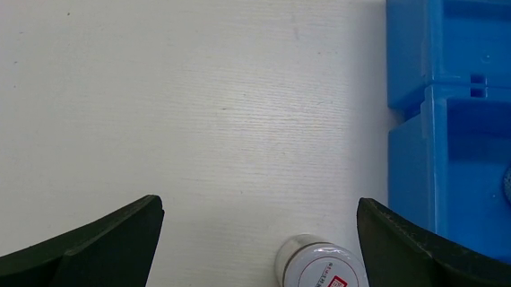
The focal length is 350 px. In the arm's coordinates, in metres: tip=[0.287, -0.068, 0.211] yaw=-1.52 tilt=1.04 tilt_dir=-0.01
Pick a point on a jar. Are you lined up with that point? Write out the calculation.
Jar: pixel (322, 278)
Going straight down, the gripper lands at: (244, 214)
Gap right in the image ≈ 0.054 m
Gap up in the image ≈ -0.048 m
Image right, in the arm's axes = (cos(yaw), sin(yaw)) = (cos(-1.52), sin(-1.52)) = (0.051, -0.999)
Image up, in the arm's axes = (-sin(yaw), cos(yaw)) = (0.999, 0.051)
Move = gap right × image right + gap up × image up = 0.054 × (0.051, -0.999) + (-0.048) × (0.999, 0.051) = (-0.045, -0.056) m
New position = tip + move = (0.287, -0.068) + (-0.045, -0.056) = (0.242, -0.124) m
Distance to move = √((-0.045)² + (-0.056)²) = 0.072 m
Lined up (within 0.02 m)? 0.072 ≥ 0.02, so no
